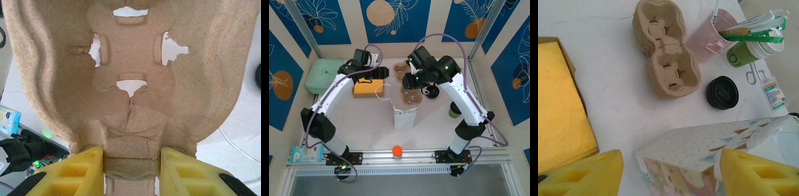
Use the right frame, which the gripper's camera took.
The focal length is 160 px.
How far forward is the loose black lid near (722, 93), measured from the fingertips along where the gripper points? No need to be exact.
13 inches
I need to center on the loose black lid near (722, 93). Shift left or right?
Right
